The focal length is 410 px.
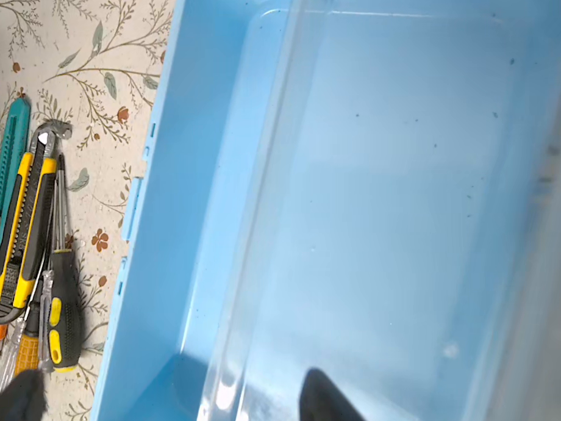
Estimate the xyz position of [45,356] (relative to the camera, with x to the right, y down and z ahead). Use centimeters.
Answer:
(-18.4, 10.9, 30.1)

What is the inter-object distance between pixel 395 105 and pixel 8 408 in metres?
0.18

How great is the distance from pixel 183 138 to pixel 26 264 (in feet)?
0.68

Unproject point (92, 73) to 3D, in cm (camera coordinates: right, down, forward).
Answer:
(-15.1, -10.3, 30.0)

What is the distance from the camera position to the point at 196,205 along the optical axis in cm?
23.0

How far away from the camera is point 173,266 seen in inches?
8.84

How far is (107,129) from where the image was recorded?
11.68 inches

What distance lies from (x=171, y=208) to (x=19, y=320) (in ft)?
0.77

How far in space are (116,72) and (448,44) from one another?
221 millimetres

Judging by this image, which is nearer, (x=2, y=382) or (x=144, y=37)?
(x=144, y=37)

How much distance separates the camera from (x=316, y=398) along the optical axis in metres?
0.09

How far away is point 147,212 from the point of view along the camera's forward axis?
0.19 meters

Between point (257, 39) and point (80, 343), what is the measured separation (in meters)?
0.24

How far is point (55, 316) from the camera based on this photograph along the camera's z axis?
28.9 centimetres

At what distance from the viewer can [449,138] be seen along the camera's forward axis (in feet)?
0.62

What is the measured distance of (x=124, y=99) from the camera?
11.42 inches

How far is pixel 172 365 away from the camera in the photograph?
0.25 metres

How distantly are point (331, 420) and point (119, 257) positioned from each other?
0.25 m

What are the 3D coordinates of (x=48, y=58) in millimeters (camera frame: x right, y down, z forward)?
(-203, -125, 316)
